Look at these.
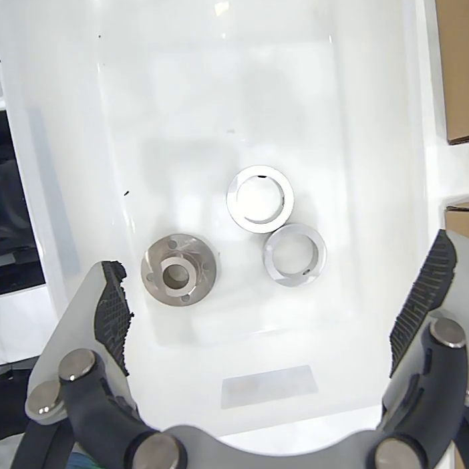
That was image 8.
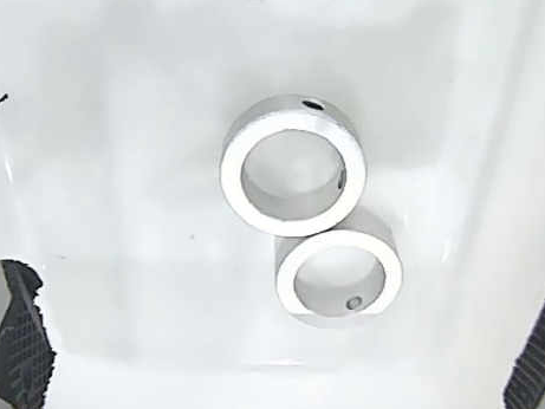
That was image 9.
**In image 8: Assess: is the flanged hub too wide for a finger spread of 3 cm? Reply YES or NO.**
YES.

